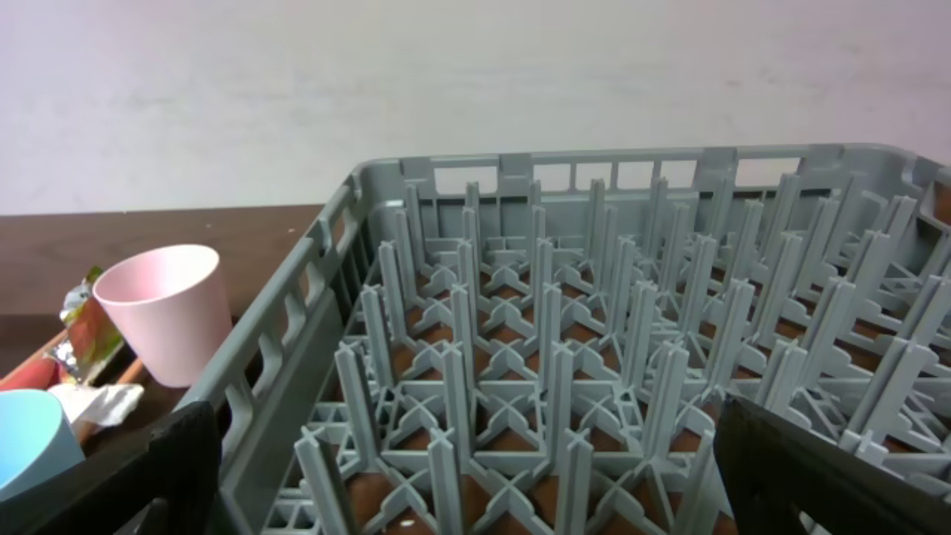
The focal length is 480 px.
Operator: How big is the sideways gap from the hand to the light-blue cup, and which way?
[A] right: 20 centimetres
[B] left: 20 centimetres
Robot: B
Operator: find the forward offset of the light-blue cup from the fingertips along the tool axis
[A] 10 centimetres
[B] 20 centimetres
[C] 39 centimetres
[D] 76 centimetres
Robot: A
